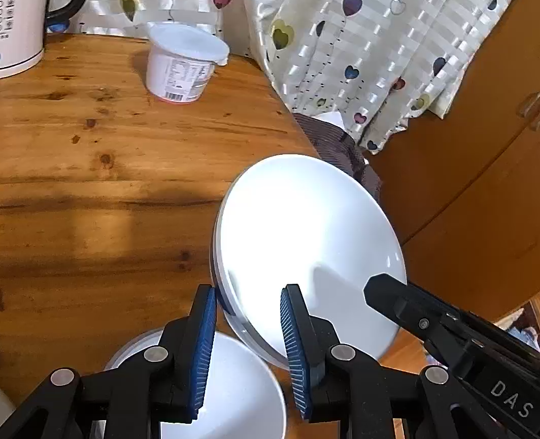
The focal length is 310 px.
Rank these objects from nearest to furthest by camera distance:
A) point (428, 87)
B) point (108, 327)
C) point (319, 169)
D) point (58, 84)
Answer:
1. point (319, 169)
2. point (108, 327)
3. point (58, 84)
4. point (428, 87)

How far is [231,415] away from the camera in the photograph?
18.3 cm

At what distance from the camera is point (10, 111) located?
264mm

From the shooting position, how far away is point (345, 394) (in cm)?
6.9

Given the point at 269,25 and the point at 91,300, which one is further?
the point at 269,25

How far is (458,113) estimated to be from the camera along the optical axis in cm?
81.5

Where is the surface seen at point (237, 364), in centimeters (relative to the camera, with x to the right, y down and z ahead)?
(-2.0, 9.4, 18.6)

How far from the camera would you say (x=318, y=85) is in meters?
0.869

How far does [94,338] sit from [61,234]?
9.8 cm

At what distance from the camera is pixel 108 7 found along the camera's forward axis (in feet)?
1.375

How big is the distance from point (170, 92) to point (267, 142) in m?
0.157

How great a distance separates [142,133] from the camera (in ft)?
1.134

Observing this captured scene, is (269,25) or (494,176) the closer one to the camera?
(269,25)

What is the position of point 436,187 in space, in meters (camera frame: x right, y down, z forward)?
(0.543, -0.101, 0.910)

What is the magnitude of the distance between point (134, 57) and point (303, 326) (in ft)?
1.737

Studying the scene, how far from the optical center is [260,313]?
139 mm

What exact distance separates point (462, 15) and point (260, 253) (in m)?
0.929

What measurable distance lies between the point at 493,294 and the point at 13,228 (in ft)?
3.591

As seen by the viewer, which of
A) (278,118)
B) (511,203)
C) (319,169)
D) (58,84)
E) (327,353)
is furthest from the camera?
(511,203)

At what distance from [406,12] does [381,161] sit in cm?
53.4

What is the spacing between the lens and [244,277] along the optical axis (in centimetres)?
14.1

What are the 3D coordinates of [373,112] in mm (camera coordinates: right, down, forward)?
(336, -340, 924)

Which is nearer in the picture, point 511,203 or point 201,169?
point 201,169
